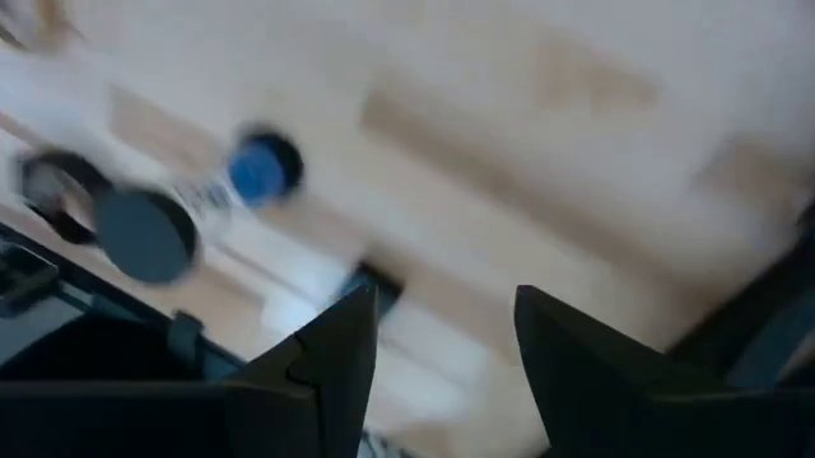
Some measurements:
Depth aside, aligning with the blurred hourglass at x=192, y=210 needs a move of ten centimetres to the left and zero centimetres up.
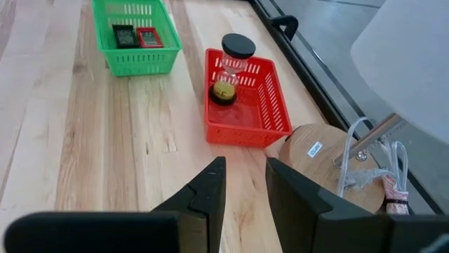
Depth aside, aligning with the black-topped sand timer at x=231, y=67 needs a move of zero centimetres to the left and two centimetres up.
